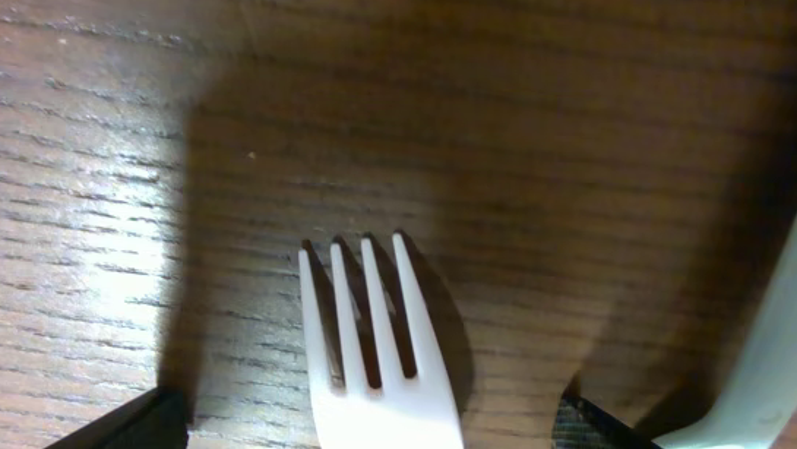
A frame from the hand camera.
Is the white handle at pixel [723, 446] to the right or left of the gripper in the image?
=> right
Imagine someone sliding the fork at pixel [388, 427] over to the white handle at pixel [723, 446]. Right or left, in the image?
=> right
